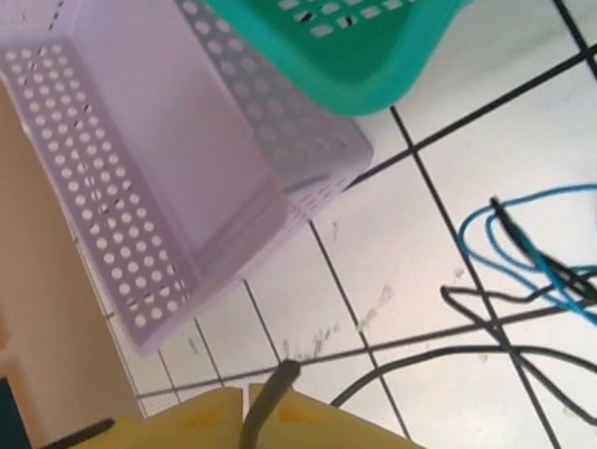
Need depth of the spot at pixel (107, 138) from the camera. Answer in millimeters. 551 mm
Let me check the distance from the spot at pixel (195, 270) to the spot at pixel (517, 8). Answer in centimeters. 34.0 cm
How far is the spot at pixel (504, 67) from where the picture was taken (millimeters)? 288 mm
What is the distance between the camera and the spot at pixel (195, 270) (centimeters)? 52.7 cm
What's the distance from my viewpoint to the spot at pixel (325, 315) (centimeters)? 42.9 cm
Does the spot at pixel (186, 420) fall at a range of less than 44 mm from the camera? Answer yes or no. no
